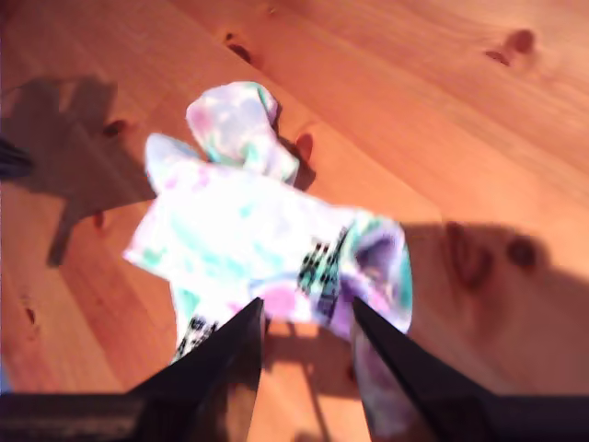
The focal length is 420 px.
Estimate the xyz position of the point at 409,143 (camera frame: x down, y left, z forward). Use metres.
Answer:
(-0.049, -0.069, 0.265)

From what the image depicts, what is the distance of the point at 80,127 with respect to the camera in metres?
0.40

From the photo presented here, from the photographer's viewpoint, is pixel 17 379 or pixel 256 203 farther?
pixel 17 379

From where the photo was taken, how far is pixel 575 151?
0.745ft

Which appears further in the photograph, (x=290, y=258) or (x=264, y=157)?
(x=264, y=157)

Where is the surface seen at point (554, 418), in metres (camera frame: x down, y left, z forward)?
(0.025, -0.032, 0.053)

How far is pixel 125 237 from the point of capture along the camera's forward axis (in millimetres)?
336

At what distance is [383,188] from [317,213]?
0.198ft

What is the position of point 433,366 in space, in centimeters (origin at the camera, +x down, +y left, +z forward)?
(3.1, -2.8, 8.9)

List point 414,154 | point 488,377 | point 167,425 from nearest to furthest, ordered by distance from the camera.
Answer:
point 167,425 < point 488,377 < point 414,154

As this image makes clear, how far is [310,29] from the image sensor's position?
1.057ft

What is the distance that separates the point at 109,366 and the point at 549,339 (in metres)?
0.28

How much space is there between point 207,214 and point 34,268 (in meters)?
0.24

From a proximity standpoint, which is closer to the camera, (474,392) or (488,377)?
(474,392)

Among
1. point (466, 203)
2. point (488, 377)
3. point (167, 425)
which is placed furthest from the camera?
point (466, 203)

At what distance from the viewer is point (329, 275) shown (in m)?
0.22

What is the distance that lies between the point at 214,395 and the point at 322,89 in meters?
0.26

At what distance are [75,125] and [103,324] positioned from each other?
197 millimetres

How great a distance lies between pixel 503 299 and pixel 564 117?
0.11 m

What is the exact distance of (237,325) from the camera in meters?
0.11

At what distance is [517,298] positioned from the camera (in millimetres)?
218

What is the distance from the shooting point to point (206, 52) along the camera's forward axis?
35.9 centimetres

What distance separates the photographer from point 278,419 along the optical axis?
249mm
